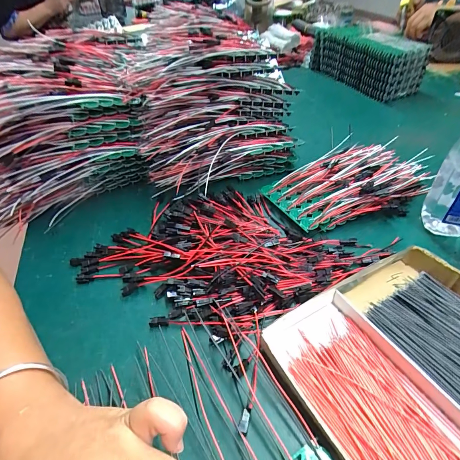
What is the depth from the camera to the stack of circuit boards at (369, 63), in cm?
73.2
